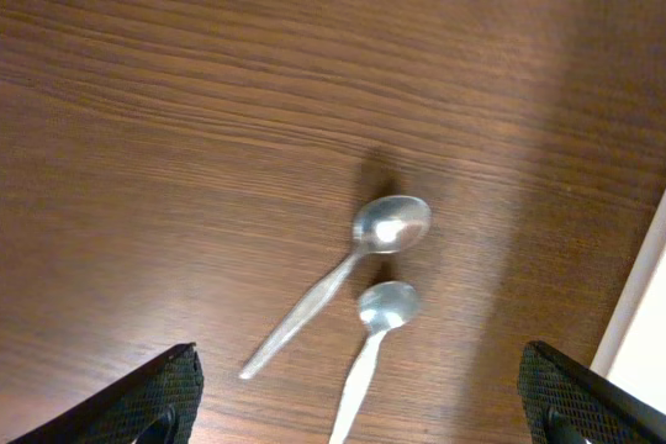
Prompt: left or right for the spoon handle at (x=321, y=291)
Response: left

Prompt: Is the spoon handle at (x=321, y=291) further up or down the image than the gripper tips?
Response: up

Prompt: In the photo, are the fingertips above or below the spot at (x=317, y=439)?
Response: above

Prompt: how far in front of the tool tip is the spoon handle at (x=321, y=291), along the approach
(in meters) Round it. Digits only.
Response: 0.10

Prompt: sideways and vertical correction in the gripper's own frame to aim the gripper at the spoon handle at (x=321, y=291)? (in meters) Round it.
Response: left by 0.02; down by 0.05

